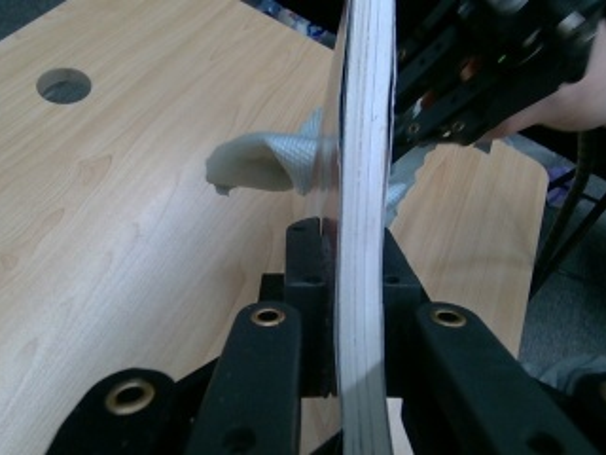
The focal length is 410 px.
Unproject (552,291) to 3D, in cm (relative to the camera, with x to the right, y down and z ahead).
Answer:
(72.0, 18.4, 119.9)

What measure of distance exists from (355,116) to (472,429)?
0.05m

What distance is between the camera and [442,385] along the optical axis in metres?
0.06

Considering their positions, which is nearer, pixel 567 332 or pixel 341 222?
pixel 341 222

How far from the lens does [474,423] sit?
0.171ft

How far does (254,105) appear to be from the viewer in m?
0.45

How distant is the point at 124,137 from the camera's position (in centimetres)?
39.2

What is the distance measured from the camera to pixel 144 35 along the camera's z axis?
0.46m

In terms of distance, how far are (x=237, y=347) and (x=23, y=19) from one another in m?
1.61

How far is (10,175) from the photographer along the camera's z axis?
34.6cm

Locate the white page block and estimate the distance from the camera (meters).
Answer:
[362, 190], 0.072 meters

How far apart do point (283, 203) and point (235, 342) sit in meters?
0.34

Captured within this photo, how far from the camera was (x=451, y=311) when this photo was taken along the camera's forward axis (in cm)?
7.6

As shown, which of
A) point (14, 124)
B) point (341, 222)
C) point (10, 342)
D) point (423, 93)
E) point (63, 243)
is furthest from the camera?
point (14, 124)

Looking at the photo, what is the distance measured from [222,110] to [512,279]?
35.1 centimetres

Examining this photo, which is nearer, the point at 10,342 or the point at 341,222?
the point at 341,222

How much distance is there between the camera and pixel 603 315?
1204mm

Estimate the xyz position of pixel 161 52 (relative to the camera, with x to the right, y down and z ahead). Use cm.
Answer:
(-16.0, -19.8, 45.7)
